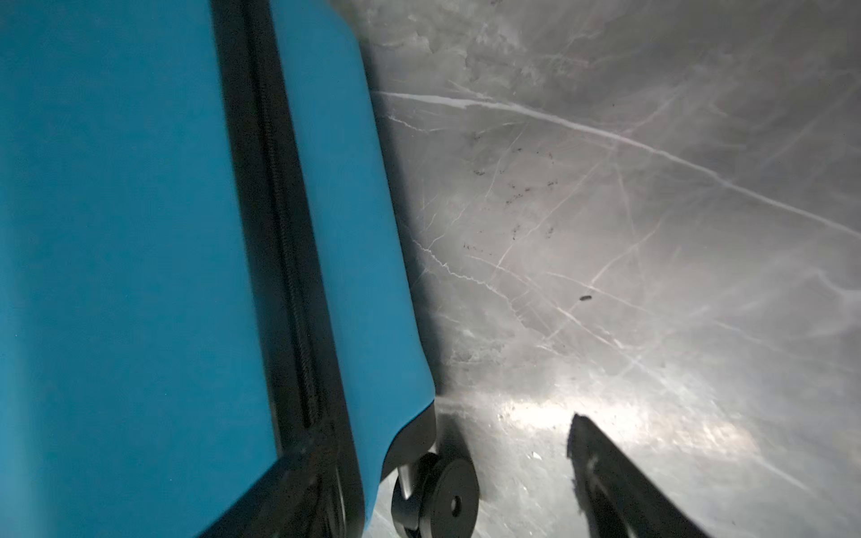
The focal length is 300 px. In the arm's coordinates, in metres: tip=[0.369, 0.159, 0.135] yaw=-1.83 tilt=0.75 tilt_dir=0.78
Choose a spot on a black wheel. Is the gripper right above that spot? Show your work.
Black wheel: at (443, 498)
Going straight down, the gripper lands at: (567, 327)
Offset right in the picture ≈ -0.069 m
Offset up in the picture ≈ -0.123 m
Picture right, in the arm's axes = (cos(yaw), sin(yaw)) = (cos(-1.83), sin(-1.83)) = (-0.256, -0.967)
Picture up, in the arm's axes = (-sin(yaw), cos(yaw)) = (0.967, -0.256)
Move = offset right × picture right + offset up × picture up = -0.069 × (-0.256, -0.967) + (-0.123) × (0.967, -0.256) = (-0.101, 0.098) m
Goal = tip + move = (0.369, 0.159) + (-0.101, 0.098) = (0.268, 0.257) m
Distance to move = √((-0.101)² + 0.098²) = 0.141 m
Lined up (within 0.02 m)? 0.141 ≥ 0.02, so no
